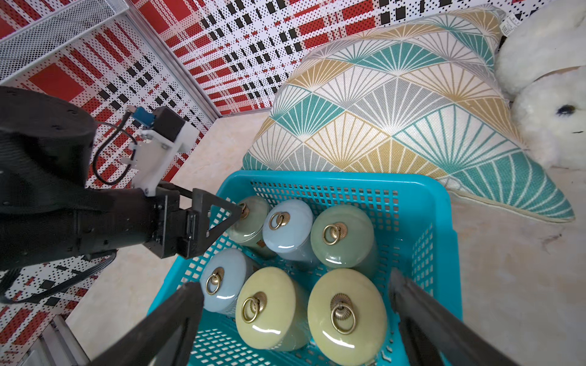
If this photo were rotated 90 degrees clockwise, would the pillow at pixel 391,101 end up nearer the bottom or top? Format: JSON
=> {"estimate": "bottom"}
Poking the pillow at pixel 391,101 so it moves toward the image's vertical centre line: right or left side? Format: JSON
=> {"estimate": "right"}
